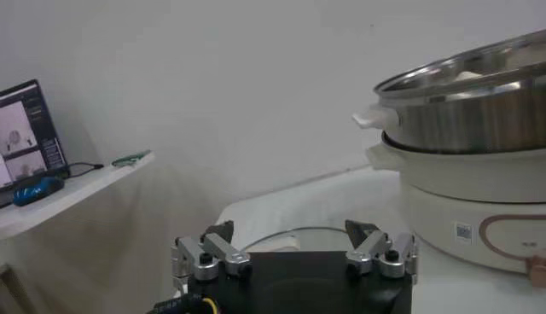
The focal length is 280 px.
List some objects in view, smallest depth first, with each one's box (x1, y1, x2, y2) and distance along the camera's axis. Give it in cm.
1. stainless steel steamer pot: [353, 30, 546, 154], 24.2 cm
2. white electric cooker: [353, 31, 546, 287], 26.9 cm
3. blue computer mouse: [13, 177, 65, 206], 48.1 cm
4. laptop: [0, 79, 67, 206], 72.1 cm

